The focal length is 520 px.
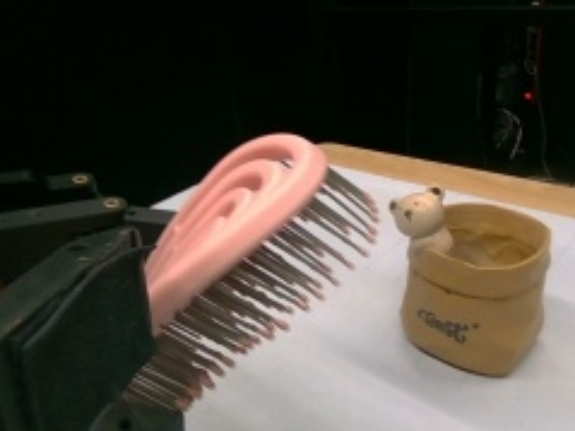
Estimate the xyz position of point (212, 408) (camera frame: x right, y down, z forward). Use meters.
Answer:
(-0.042, 0.112, 0.306)

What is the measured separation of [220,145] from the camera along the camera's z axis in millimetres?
1492

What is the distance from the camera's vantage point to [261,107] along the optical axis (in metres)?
1.56

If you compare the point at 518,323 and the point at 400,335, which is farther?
the point at 400,335

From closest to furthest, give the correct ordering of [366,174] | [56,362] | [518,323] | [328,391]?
[56,362]
[518,323]
[328,391]
[366,174]

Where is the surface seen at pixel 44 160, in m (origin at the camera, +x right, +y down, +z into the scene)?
(-0.499, -0.114, 1.151)

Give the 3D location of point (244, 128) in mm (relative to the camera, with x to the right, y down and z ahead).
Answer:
(-119, -248, 1535)

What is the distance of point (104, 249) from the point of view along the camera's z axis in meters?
0.08

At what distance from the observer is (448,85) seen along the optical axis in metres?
1.58

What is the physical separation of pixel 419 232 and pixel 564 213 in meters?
0.26

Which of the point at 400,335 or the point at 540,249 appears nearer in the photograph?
the point at 540,249

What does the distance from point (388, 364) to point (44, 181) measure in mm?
214

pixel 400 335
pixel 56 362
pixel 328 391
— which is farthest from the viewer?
pixel 400 335

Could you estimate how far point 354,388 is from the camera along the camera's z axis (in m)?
0.30

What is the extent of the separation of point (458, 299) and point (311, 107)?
1.40 m

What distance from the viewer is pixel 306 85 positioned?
1596mm

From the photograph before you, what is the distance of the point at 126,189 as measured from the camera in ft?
4.28

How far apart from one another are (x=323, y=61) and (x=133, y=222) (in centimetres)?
140.4

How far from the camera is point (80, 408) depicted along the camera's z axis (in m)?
0.07

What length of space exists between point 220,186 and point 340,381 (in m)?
0.19

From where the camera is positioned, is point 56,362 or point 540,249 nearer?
point 56,362

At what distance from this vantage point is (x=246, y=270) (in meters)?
0.11
